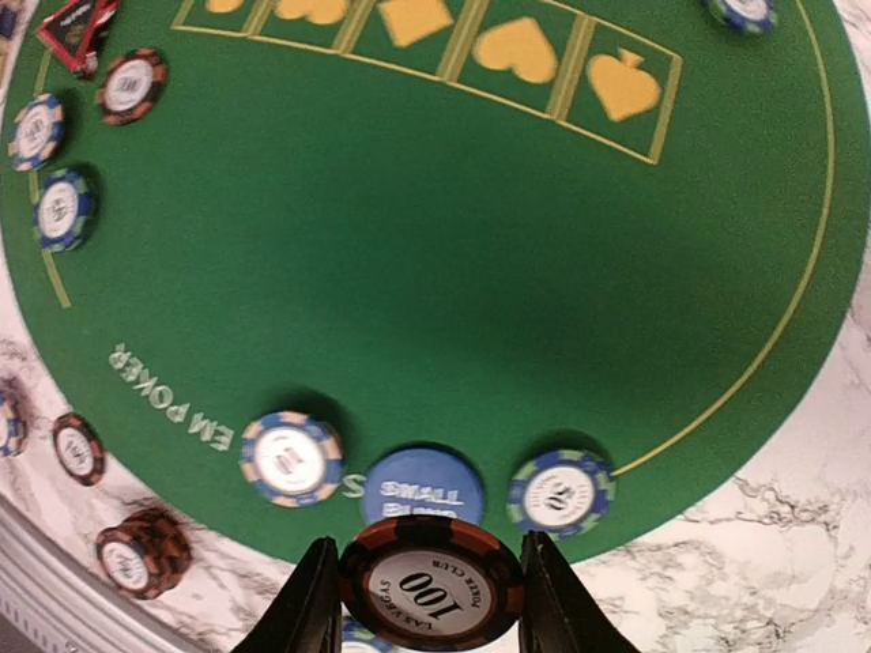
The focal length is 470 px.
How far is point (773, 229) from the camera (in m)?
0.165
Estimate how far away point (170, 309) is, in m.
0.182
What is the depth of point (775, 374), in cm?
17.0
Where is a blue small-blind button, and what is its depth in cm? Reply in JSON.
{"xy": [422, 487], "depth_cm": 17.8}
